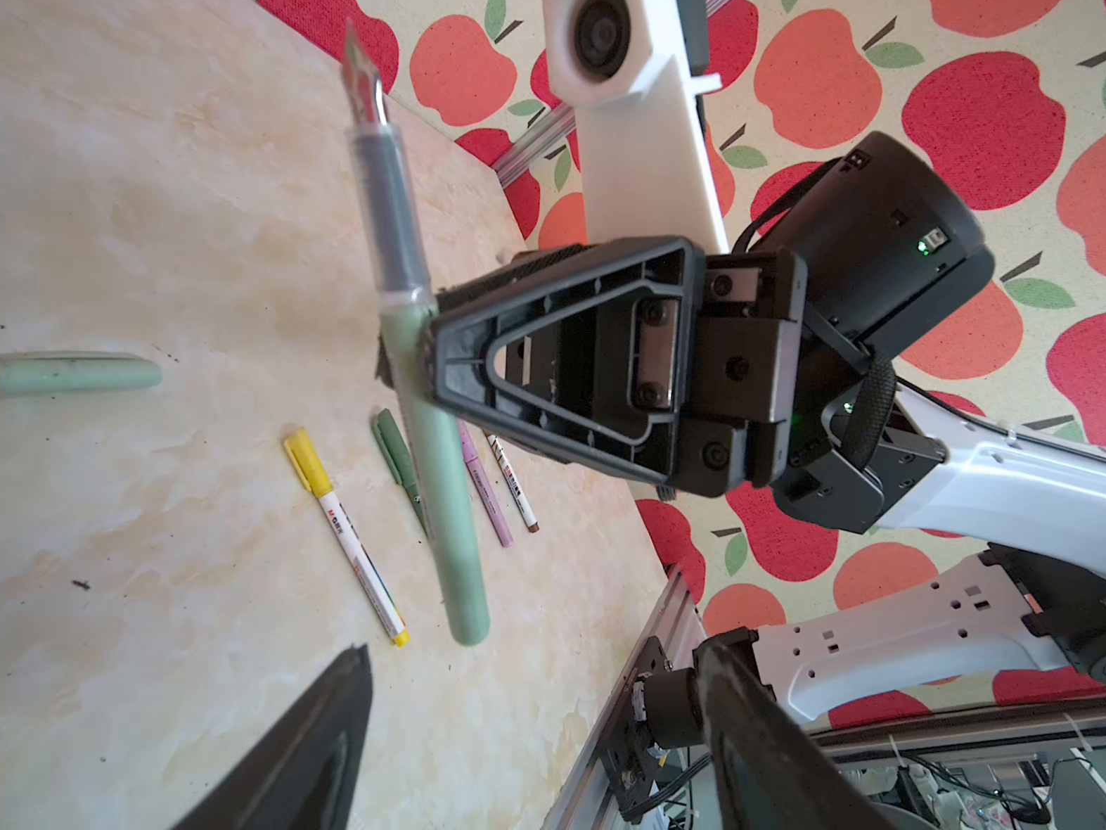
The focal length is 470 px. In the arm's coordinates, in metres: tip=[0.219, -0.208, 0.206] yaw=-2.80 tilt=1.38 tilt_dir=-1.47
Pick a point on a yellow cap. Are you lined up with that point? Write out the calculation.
Yellow cap: pixel (299, 447)
Spot straight below the gripper: (122, 797)
Error right in the image ≈ 0.005 m
Error up in the image ≈ 0.158 m
Image right, in the arm's axes = (cos(yaw), sin(yaw)) = (cos(-2.80), sin(-2.80)) = (-0.942, -0.335)
Image up, in the arm's axes = (-sin(yaw), cos(yaw)) = (0.335, -0.942)
Move = error right * image right + error up * image up = 0.005 * (-0.942, -0.335) + 0.158 * (0.335, -0.942) = (0.048, -0.151) m
Goal = tip + move = (0.219, -0.208) + (0.048, -0.151) = (0.267, -0.359) m
Distance to move = sqrt(0.048^2 + (-0.151)^2) = 0.158 m
Lined up (within 0.02 m)? 0.158 >= 0.02, so no
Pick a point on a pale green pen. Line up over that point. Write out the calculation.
Pale green pen: pixel (407, 307)
Spot straight below the gripper: (122, 797)
Error right in the image ≈ -0.054 m, ignoring height (the point only appears right of the landing spot because of the viewpoint)
Error up in the image ≈ 0.044 m
Image right, in the arm's axes = (cos(yaw), sin(yaw)) = (cos(-2.80), sin(-2.80)) = (-0.942, -0.335)
Image up, in the arm's axes = (-sin(yaw), cos(yaw)) = (0.335, -0.942)
Move = error right * image right + error up * image up = -0.054 * (-0.942, -0.335) + 0.044 * (0.335, -0.942) = (0.066, -0.023) m
Goal = tip + move = (0.219, -0.208) + (0.066, -0.023) = (0.285, -0.231) m
Distance to move = sqrt(0.066^2 + (-0.023)^2) = 0.070 m
Lined up before the move (within 0.02 m)? 0.070 >= 0.02, so no
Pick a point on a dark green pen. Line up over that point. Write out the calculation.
Dark green pen: pixel (384, 423)
Spot straight below the gripper: (122, 797)
Error right in the image ≈ 0.054 m
Error up in the image ≈ 0.212 m
Image right, in the arm's axes = (cos(yaw), sin(yaw)) = (cos(-2.80), sin(-2.80)) = (-0.942, -0.335)
Image up, in the arm's axes = (-sin(yaw), cos(yaw)) = (0.335, -0.942)
Move = error right * image right + error up * image up = 0.054 * (-0.942, -0.335) + 0.212 * (0.335, -0.942) = (0.020, -0.218) m
Goal = tip + move = (0.219, -0.208) + (0.020, -0.218) = (0.239, -0.426) m
Distance to move = sqrt(0.020^2 + (-0.218)^2) = 0.219 m
Lined up before the move (within 0.02 m)? 0.219 >= 0.02, so no
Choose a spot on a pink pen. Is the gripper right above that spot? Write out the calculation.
Pink pen: pixel (500, 526)
Spot straight below the gripper: (122, 797)
Error right in the image ≈ 0.197 m
Error up in the image ≈ 0.202 m
Image right, in the arm's axes = (cos(yaw), sin(yaw)) = (cos(-2.80), sin(-2.80)) = (-0.942, -0.335)
Image up, in the arm's axes = (-sin(yaw), cos(yaw)) = (0.335, -0.942)
Move = error right * image right + error up * image up = 0.197 * (-0.942, -0.335) + 0.202 * (0.335, -0.942) = (-0.118, -0.256) m
Goal = tip + move = (0.219, -0.208) + (-0.118, -0.256) = (0.101, -0.464) m
Distance to move = sqrt((-0.118)^2 + (-0.256)^2) = 0.282 m
Lined up (within 0.02 m)? 0.282 >= 0.02, so no
